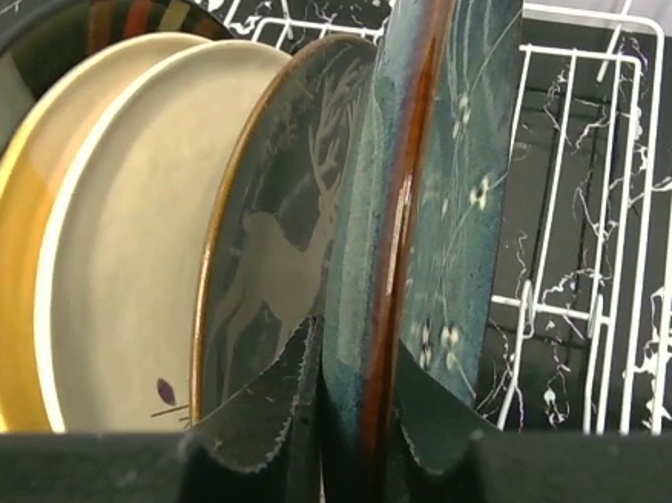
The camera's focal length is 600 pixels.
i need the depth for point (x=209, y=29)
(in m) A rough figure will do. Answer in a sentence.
The distance between the lens and point (x=209, y=29) is 0.27 meters.

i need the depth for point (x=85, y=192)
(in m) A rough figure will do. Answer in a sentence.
The distance between the lens and point (x=85, y=192) is 0.19 meters.

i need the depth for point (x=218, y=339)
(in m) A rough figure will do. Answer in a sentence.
The distance between the lens and point (x=218, y=339) is 0.18 meters.

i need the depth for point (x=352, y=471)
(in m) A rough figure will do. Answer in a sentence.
The distance between the lens and point (x=352, y=471) is 0.10 meters.

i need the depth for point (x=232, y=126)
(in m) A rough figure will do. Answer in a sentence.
The distance between the lens and point (x=232, y=126) is 0.24 meters.

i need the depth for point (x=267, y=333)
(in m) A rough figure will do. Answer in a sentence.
The distance between the lens and point (x=267, y=333) is 0.21 meters.

